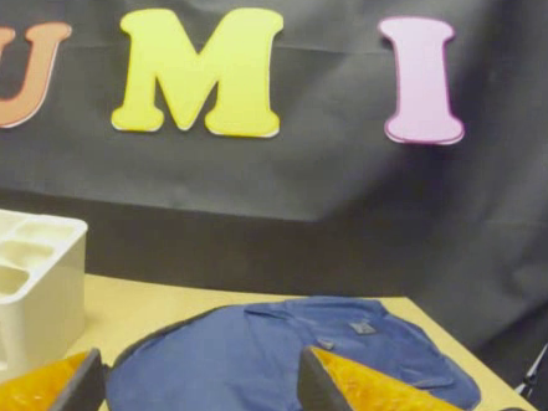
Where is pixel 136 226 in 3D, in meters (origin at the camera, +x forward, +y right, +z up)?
(0.783, -0.282, -0.052)

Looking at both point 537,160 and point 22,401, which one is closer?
point 22,401

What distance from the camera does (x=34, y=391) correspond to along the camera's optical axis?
3.79 inches

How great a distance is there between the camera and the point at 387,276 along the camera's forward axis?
33.24 inches

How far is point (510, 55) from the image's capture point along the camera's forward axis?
0.718m

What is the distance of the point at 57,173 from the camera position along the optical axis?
76.9 centimetres

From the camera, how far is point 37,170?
766 mm

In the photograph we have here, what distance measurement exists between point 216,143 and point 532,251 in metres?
0.751

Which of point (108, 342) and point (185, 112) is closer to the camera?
point (108, 342)

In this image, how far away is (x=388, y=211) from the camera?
0.796 metres

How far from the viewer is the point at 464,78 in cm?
72.7

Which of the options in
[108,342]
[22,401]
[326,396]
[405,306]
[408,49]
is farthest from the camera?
[405,306]

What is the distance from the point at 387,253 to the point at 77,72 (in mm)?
816

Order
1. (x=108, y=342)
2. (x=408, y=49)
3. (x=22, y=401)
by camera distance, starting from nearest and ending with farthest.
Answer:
(x=22, y=401) → (x=108, y=342) → (x=408, y=49)

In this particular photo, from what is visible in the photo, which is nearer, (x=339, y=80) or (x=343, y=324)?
(x=343, y=324)

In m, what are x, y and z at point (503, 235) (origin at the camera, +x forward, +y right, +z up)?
(0.771, 0.511, -0.080)

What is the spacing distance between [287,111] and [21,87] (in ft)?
2.031

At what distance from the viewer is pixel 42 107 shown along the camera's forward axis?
2.494 feet

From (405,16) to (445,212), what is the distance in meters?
0.474

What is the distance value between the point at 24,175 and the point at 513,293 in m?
1.153

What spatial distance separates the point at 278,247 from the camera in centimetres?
80.6

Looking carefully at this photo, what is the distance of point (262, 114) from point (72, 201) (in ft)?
1.489

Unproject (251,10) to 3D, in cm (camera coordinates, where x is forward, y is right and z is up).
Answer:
(74.6, -3.2, 46.4)
